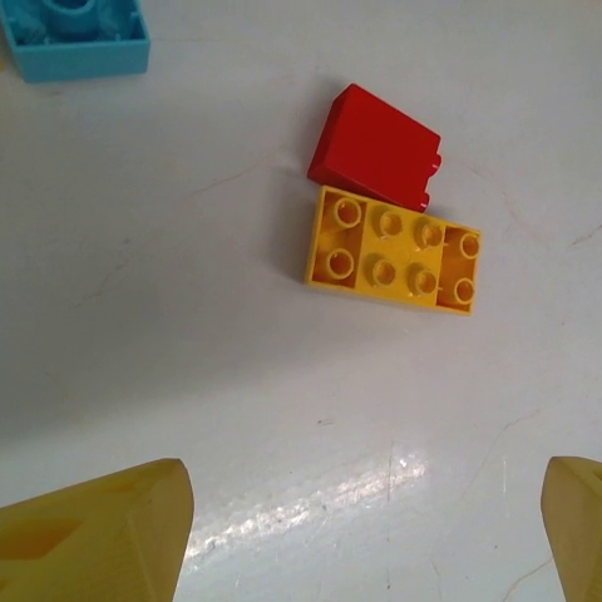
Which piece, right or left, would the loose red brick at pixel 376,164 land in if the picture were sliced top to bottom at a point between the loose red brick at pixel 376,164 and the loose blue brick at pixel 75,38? right
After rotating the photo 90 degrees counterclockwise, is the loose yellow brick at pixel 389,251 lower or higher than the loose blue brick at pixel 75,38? higher
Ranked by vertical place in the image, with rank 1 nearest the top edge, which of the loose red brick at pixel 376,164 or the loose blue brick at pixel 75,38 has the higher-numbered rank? the loose red brick
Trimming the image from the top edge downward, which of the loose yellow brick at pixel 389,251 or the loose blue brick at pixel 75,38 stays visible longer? the loose yellow brick
